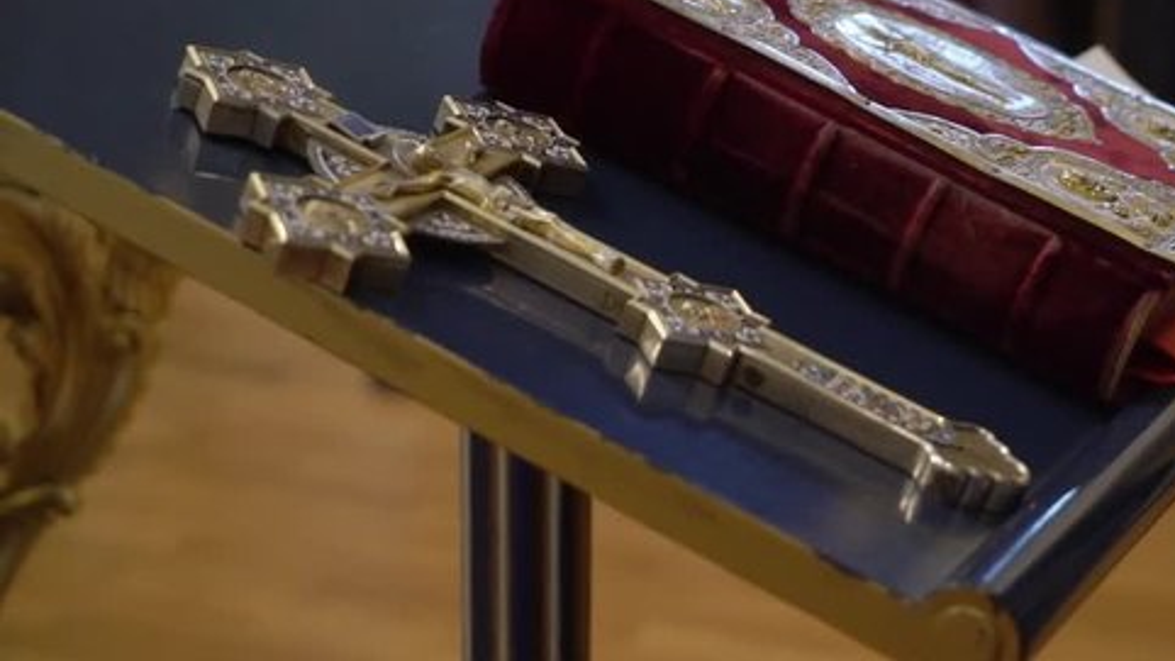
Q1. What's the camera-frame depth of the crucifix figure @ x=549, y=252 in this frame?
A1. 1.27 m

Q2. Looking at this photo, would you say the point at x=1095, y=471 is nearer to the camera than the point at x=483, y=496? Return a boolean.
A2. True

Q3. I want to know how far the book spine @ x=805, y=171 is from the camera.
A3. 1.33 m

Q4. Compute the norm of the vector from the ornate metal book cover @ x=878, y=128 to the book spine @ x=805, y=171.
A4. 0.03 m

